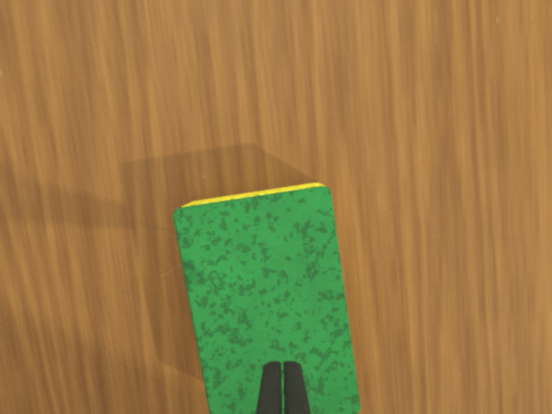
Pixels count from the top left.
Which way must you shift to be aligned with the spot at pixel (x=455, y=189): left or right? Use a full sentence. Relative to the gripper, the spot at pixel (x=455, y=189) is on the right.
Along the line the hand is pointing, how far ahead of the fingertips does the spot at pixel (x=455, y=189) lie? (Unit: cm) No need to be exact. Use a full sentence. The approach-axis offset between the TCP and the spot at pixel (x=455, y=189) is 9 centimeters.
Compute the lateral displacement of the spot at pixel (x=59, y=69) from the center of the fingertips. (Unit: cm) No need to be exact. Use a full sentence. To line the gripper up with the spot at pixel (x=59, y=69), it needs to move 11 centimeters to the left.
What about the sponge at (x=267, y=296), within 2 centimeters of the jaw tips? Nope
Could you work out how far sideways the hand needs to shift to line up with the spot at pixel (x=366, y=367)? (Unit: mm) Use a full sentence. In the left-right direction, the spot at pixel (x=366, y=367) is displaced from the claw by 47 millimeters to the right.
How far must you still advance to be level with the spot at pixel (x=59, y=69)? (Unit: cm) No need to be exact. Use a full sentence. Moving straight along its axis, the tool tip reaches the level of the spot at pixel (x=59, y=69) after 11 centimeters.
